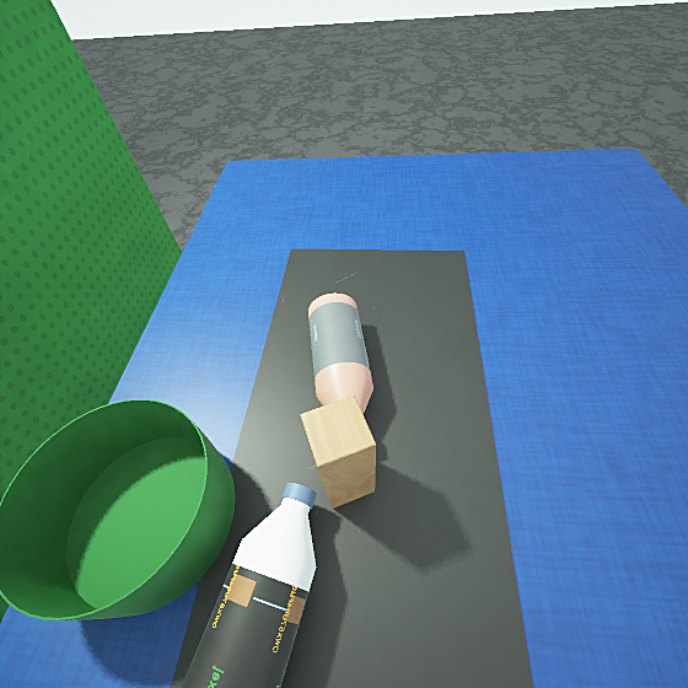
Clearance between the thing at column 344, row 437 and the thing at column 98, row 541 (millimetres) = 87
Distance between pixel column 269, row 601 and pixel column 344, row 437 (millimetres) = 130
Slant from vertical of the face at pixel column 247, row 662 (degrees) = 68
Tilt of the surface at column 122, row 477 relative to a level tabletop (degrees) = 0
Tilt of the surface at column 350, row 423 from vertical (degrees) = 90
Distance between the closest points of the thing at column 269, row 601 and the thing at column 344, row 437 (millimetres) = 9
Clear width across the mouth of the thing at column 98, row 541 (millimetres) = 167
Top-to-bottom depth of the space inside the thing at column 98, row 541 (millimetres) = 84
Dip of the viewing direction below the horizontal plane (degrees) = 53
